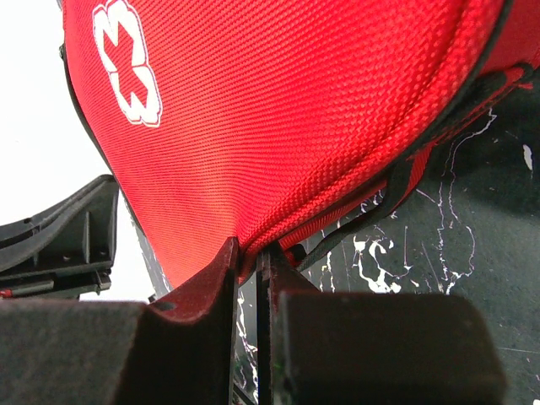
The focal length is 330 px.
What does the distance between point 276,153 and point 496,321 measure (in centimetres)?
14.6

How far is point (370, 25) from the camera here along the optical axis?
0.08 meters

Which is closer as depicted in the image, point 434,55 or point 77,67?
point 434,55

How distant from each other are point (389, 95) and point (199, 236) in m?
0.12

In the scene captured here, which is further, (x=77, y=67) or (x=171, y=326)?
(x=77, y=67)

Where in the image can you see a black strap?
[396, 198]

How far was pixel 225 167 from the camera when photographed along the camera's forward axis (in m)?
0.13

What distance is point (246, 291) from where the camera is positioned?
37.6 cm

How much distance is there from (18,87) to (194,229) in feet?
1.85

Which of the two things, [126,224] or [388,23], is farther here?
[126,224]

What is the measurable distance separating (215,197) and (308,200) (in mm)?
53

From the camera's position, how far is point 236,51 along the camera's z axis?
10.8 cm

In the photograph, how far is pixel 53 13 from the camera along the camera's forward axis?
542mm

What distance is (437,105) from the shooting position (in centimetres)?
7.8

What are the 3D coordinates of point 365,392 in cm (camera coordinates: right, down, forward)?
(0.8, 1.6, 2.9)

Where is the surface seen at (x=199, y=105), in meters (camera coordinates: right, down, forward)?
(-0.028, -0.040, 0.130)

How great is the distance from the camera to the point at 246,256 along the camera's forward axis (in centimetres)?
13.4

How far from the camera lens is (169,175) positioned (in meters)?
0.17
